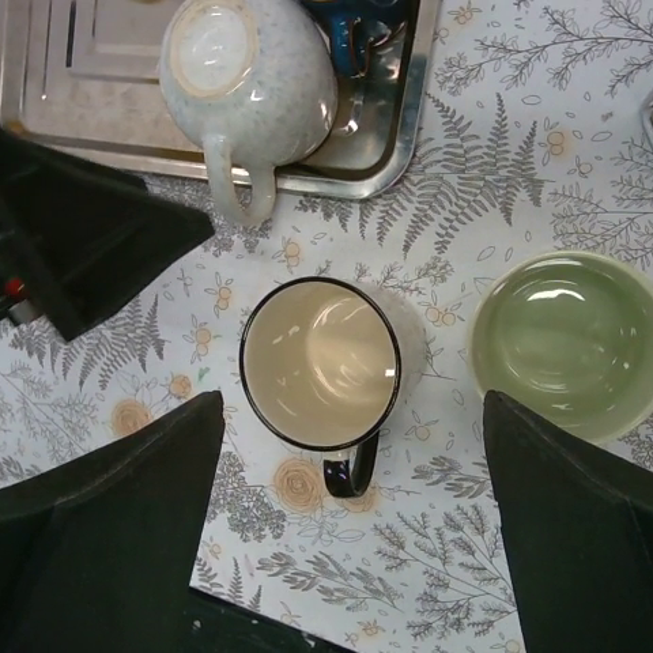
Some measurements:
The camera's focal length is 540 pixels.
Q1. To move the view from the dark handle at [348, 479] over to the pale green mug, should the camera pan right or left?
A1. right

Q2. After turning the picture upside down, would the pale green mug end up nearer the top edge than the dark handle?
A2. no

Q3. If the dark handle were in the middle of the frame, which direction, right or left, would the camera turn to put the pale green mug there instead?
A3. right

Q4. To slide the floral cloth at [536, 162] away from the centre of the photo, which side of it should I push, left or right?
A4. left

